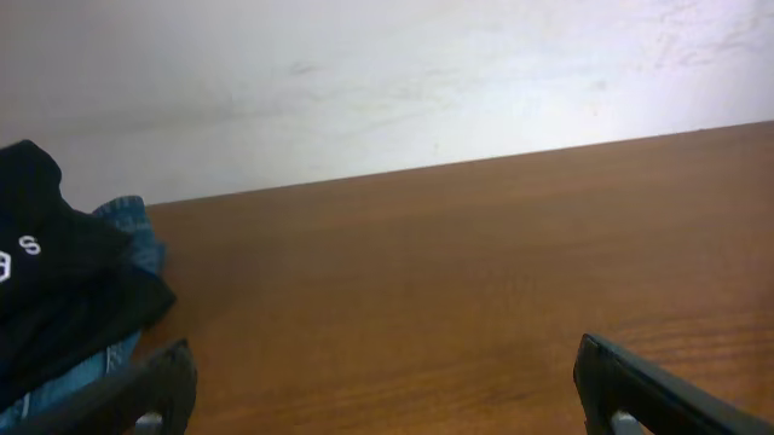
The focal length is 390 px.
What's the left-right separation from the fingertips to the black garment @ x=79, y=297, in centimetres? For the fingers to line up with the black garment @ x=79, y=297, the hand should shift 21.7 centimetres to the left.
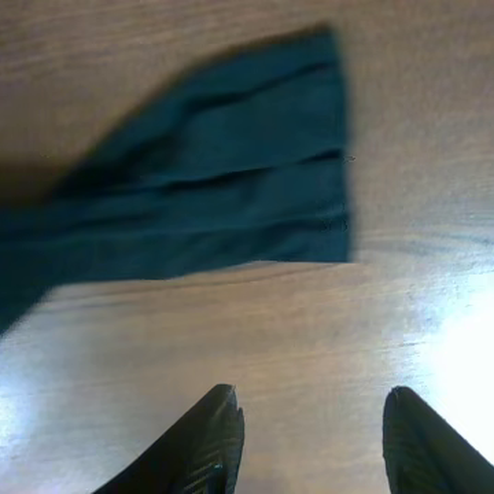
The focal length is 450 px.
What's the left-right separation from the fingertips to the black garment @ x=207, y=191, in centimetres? For the fingers to line up with the black garment @ x=207, y=191, the hand should shift 7.5 centimetres to the left.
